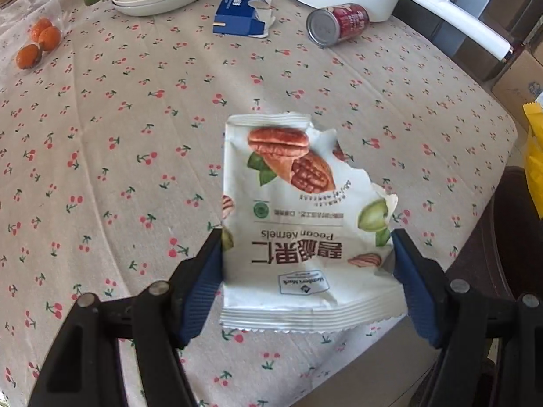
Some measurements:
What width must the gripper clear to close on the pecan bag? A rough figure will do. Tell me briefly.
The width of the pecan bag is 7 cm.
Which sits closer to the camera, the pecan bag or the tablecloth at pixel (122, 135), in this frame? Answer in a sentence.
Looking at the pecan bag and the tablecloth, the camera sits closer to the pecan bag.
